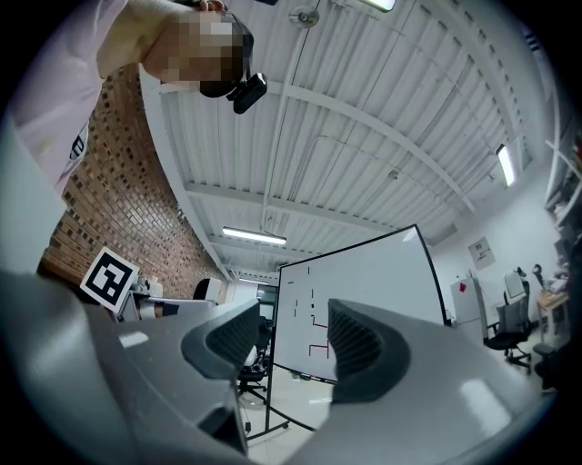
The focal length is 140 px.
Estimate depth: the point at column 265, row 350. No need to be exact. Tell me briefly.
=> 1.6 meters or so.
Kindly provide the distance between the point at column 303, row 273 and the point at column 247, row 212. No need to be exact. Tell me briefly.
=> About 1.8 meters.
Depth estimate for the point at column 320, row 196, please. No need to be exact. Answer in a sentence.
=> It's roughly 2.2 meters from the lens.
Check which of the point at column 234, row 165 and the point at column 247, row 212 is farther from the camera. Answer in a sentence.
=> The point at column 247, row 212 is more distant.
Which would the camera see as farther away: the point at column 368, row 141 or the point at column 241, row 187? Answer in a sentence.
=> The point at column 241, row 187 is the farther one.
